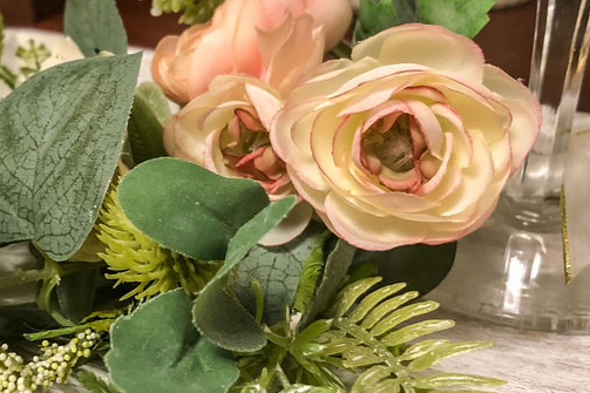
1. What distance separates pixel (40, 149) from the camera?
262 millimeters
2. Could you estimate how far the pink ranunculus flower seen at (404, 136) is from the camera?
256 millimeters
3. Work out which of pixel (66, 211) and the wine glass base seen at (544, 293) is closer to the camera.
Pixel (66, 211)
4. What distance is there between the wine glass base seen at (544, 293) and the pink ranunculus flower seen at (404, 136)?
88 millimeters
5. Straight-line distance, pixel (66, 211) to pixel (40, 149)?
15 millimeters
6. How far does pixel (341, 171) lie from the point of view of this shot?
249 millimeters
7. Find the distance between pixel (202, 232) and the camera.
249 millimeters
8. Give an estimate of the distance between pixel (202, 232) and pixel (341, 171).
31 millimeters
